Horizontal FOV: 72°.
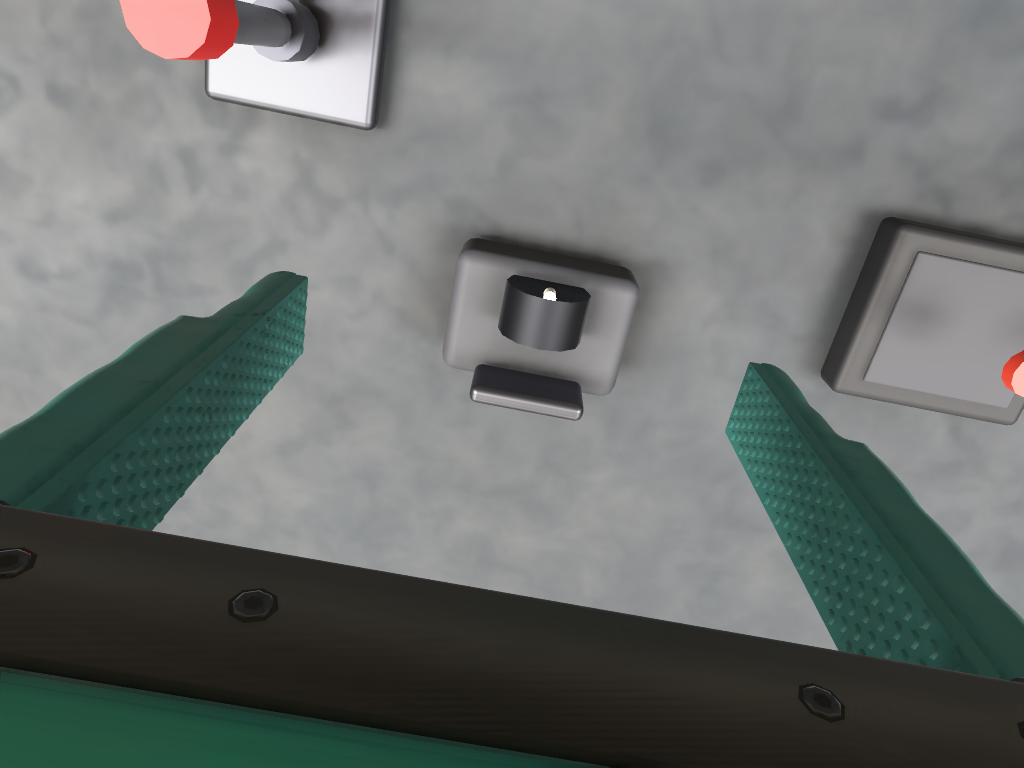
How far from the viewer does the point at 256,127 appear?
0.384m

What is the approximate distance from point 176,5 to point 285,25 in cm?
9.7

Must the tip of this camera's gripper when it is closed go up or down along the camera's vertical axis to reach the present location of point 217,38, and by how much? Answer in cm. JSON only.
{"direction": "up", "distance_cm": 11.2}

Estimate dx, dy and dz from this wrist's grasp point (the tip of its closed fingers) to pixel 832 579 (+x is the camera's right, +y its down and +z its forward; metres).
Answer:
(0.060, 0.047, -0.069)

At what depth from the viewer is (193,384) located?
0.134 m

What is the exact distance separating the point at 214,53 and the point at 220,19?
0.050 ft

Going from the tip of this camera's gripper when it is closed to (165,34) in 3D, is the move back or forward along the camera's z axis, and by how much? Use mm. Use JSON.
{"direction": "forward", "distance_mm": 28}

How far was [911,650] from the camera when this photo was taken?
0.113 metres

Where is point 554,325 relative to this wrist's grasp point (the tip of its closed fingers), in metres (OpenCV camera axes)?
(0.017, -0.021, 0.139)

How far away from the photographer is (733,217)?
394 millimetres

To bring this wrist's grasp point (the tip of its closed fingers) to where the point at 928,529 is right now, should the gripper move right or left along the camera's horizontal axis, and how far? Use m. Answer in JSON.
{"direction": "right", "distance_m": 0.075}

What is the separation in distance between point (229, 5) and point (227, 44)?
13 millimetres

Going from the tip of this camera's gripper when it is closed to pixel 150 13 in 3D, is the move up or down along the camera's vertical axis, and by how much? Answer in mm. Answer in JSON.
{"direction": "up", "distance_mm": 115}

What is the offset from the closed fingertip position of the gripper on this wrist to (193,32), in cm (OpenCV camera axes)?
(-11.0, -10.9, 2.7)

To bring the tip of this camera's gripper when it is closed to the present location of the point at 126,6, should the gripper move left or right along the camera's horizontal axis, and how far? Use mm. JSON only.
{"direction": "left", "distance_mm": 131}

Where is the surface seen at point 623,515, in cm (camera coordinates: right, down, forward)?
(7.5, 8.9, 47.5)

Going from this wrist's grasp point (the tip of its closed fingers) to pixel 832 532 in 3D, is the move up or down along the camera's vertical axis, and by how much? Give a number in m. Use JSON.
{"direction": "down", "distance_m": 0.038}

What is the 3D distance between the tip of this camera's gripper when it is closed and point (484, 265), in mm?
171

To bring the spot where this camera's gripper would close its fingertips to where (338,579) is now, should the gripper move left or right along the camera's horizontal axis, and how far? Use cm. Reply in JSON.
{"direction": "left", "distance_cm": 2.2}

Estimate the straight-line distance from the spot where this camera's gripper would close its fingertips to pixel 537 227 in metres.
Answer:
0.209
